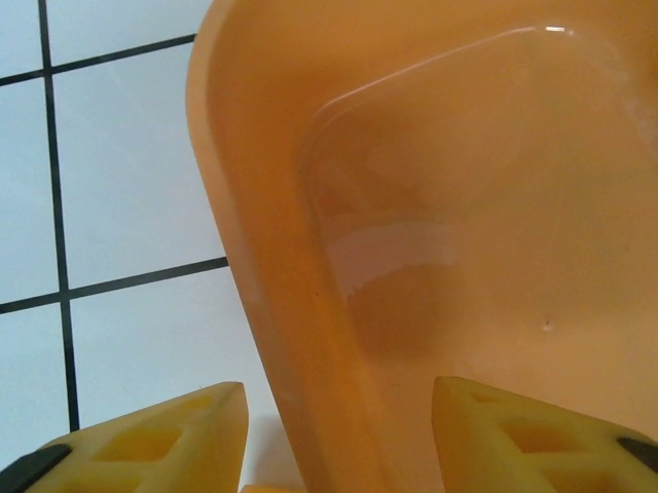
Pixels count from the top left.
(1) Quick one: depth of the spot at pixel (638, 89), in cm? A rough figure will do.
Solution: 16 cm
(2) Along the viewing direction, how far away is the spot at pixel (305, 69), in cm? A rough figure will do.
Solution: 14 cm
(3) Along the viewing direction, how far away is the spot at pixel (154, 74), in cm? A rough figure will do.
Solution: 17 cm
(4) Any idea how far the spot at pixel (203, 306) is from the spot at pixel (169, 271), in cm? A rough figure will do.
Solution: 2 cm
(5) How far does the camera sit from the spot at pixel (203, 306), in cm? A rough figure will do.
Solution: 15 cm
